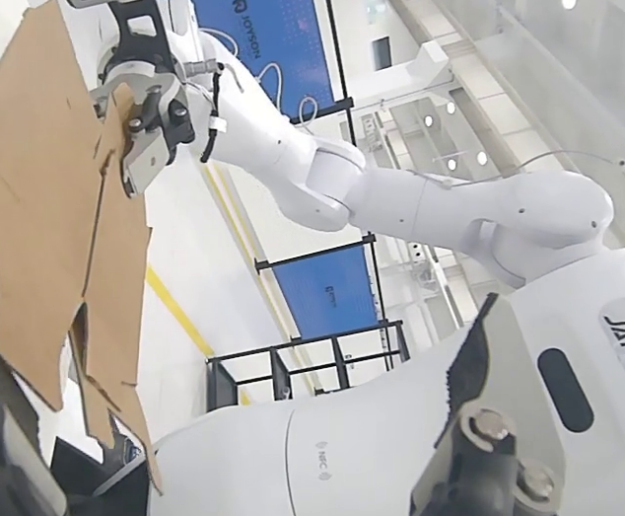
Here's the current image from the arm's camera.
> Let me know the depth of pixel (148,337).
approximately 196.4 centimetres
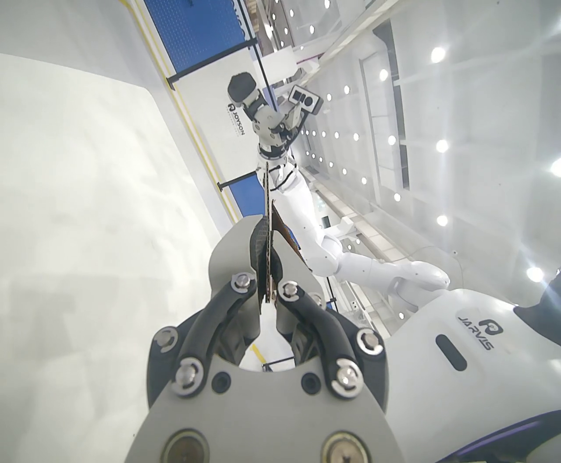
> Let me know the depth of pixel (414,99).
approximately 363.6 centimetres
